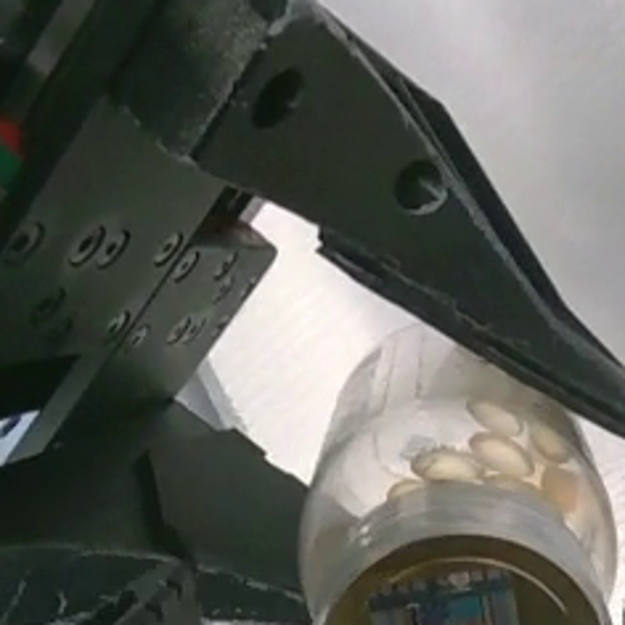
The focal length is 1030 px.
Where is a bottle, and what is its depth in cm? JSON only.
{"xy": [459, 525], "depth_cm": 12.7}
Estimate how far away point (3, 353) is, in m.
0.135
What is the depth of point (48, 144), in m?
0.113
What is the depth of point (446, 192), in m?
0.145
